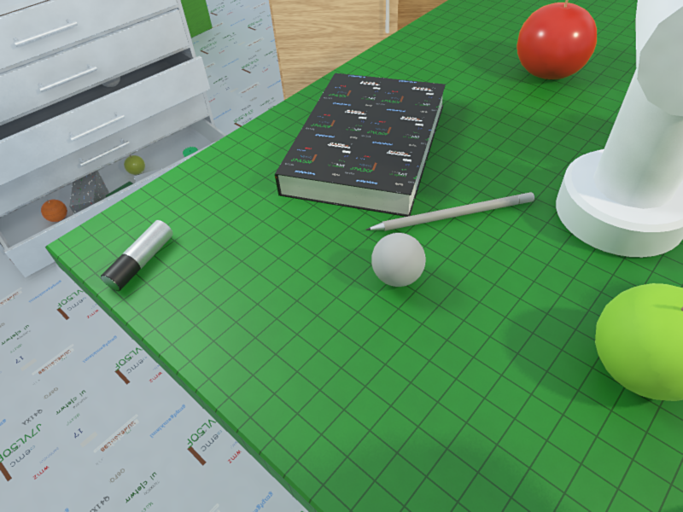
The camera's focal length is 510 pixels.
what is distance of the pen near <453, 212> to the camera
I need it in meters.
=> 0.427 m.
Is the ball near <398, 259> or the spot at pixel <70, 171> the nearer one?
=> The ball near <398, 259>.
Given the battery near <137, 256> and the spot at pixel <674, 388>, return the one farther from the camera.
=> The battery near <137, 256>.
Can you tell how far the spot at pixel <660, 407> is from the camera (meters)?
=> 0.313 m.
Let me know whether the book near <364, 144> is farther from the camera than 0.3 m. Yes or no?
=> Yes.
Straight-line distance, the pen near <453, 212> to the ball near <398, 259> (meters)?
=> 0.096 m.
